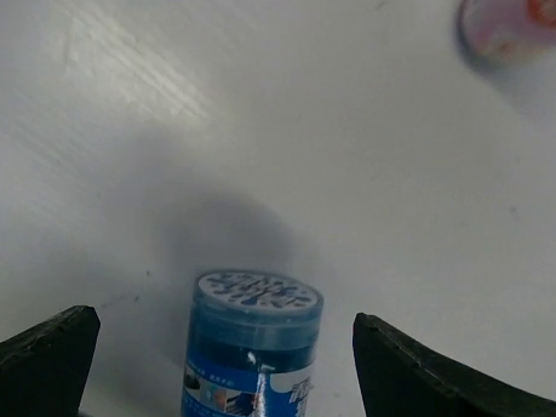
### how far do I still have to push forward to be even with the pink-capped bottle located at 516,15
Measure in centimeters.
I'd say 13.7cm.

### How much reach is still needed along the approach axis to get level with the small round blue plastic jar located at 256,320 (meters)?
It's 0.035m.

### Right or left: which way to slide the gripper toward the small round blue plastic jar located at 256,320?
Confirmed: right.

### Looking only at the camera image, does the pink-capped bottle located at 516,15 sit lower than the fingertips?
No.

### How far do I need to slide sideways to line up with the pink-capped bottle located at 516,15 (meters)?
About 0.126m right.

